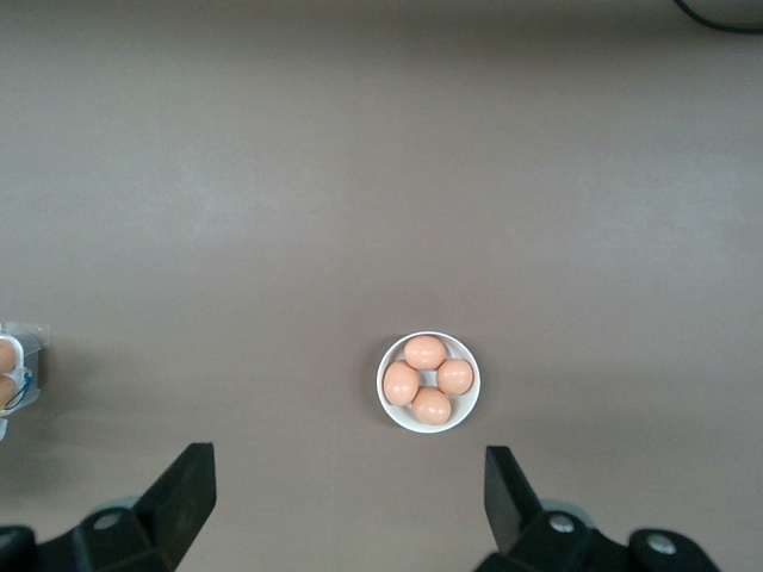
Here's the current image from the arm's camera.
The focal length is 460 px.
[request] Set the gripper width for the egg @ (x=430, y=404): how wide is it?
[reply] Maybe 42 mm.
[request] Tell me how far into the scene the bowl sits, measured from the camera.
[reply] About 537 mm.
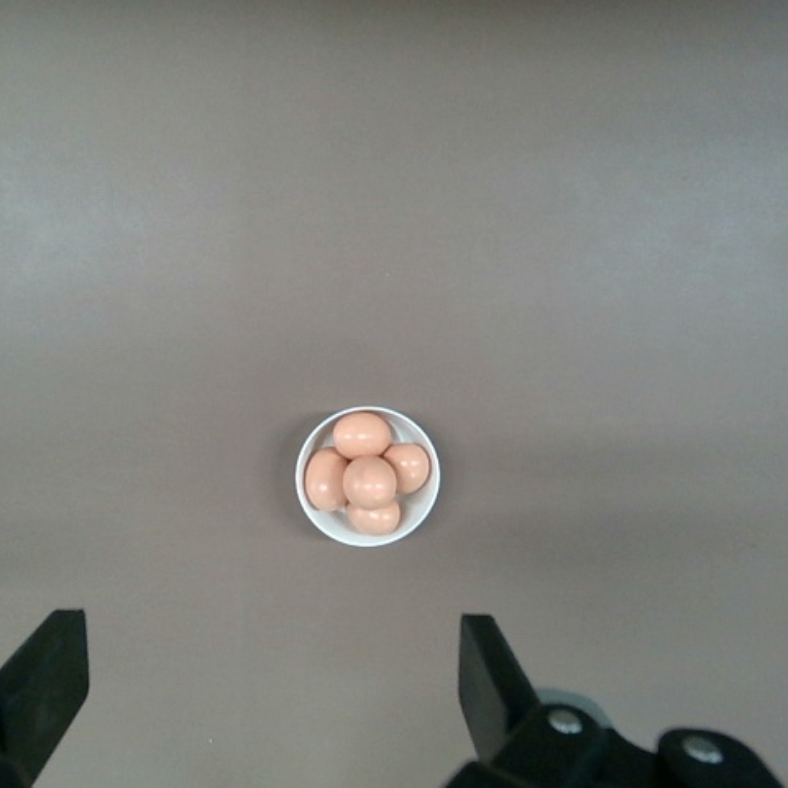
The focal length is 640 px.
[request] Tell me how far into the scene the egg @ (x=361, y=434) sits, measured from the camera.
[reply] About 517 mm.
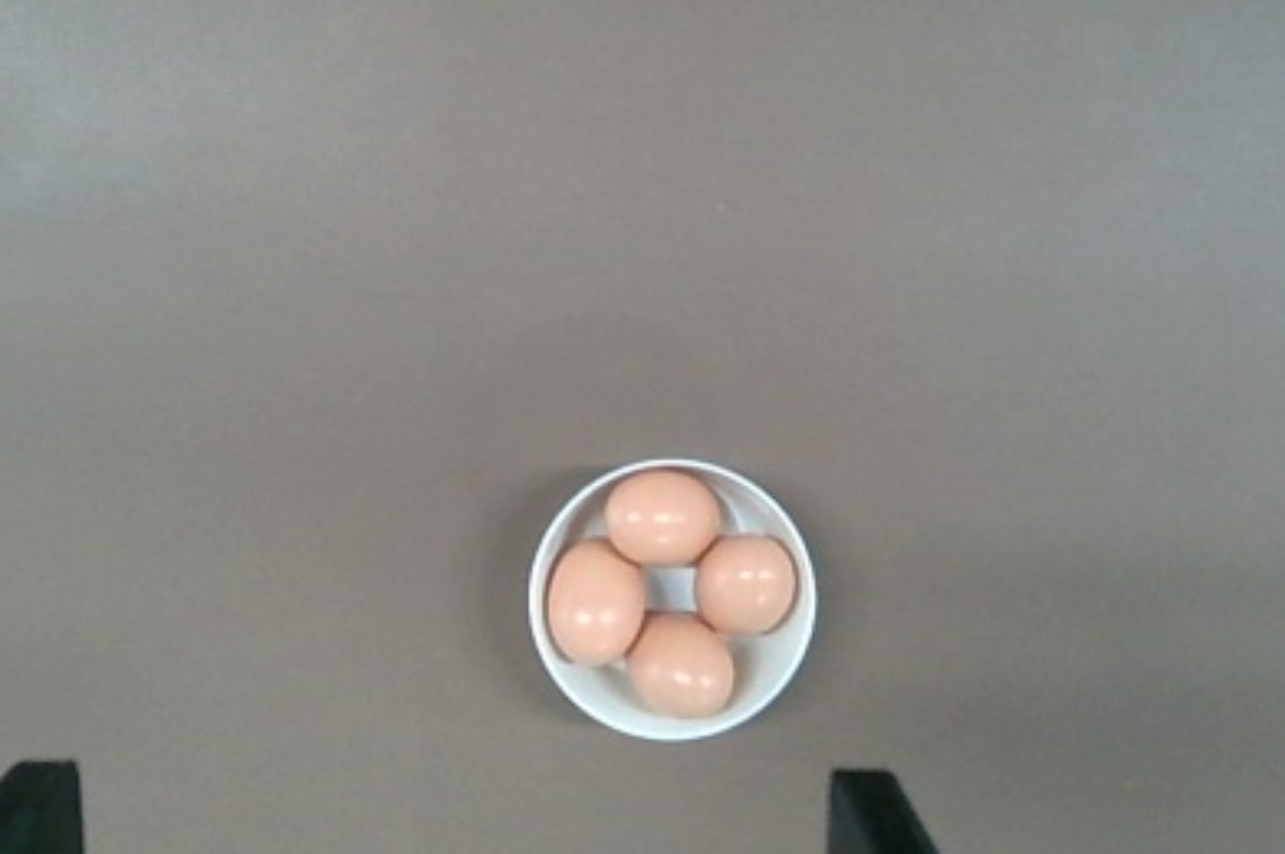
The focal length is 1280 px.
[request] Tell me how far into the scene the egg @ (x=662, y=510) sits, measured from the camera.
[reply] About 523 mm.
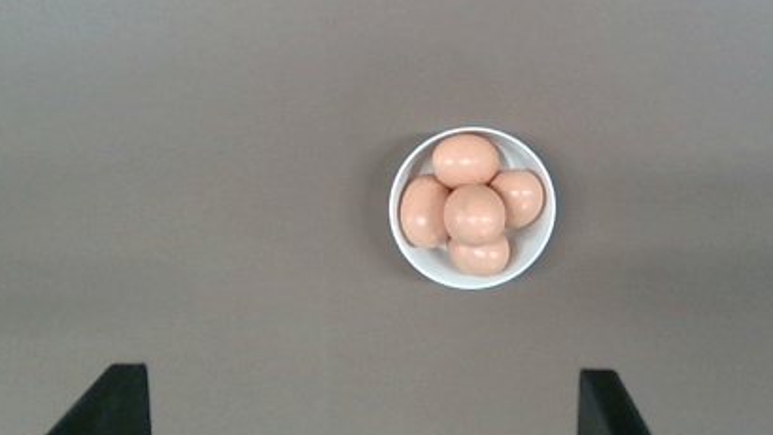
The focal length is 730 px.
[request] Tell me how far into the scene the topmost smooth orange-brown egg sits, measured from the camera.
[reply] About 514 mm.
